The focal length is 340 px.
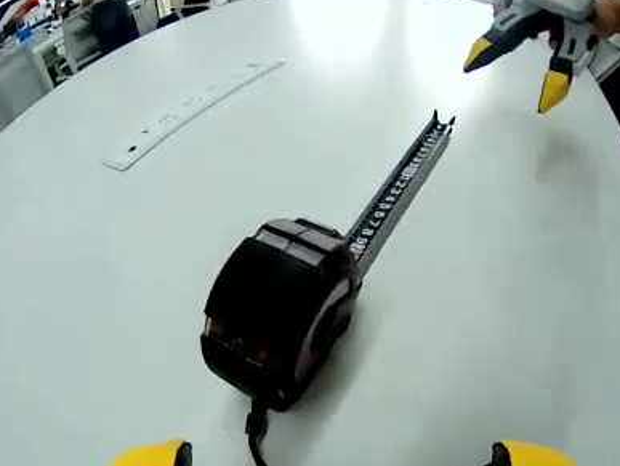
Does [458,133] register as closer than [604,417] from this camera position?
No

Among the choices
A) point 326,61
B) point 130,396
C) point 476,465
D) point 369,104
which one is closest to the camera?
point 476,465

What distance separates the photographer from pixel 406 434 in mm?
152

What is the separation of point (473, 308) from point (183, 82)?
50.5 cm

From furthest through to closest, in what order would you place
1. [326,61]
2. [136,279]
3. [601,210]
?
1. [326,61]
2. [601,210]
3. [136,279]

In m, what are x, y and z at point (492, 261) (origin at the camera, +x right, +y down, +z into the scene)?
(0.136, 0.018, 0.227)

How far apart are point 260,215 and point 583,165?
398mm

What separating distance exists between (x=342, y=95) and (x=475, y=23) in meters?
0.86

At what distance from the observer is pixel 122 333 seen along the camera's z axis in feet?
0.66

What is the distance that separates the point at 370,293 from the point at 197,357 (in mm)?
117

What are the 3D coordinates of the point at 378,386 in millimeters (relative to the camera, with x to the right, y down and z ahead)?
(38, 86, 172)

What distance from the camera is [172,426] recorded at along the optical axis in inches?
6.30

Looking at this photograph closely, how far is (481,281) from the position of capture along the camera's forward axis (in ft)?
0.71

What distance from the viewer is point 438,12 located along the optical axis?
3.024 feet

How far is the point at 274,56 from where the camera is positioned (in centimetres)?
51.7

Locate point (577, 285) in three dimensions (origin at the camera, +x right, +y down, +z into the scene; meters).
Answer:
(0.216, 0.034, 0.210)

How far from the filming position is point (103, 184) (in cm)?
31.3

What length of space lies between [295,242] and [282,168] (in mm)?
176

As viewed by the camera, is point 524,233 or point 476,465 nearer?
point 476,465

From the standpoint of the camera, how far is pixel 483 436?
146mm

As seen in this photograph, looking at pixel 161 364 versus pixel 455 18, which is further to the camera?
pixel 455 18

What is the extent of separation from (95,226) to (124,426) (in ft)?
0.62

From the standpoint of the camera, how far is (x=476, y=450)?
0.14m
